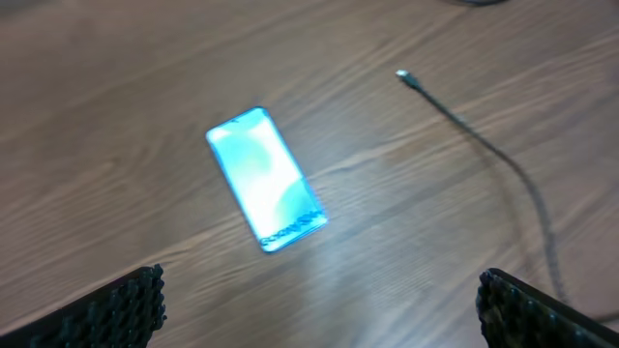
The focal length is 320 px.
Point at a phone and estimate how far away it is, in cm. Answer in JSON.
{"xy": [276, 197], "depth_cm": 34.1}
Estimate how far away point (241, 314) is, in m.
0.317
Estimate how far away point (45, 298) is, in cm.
31.8
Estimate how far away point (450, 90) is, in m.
0.389
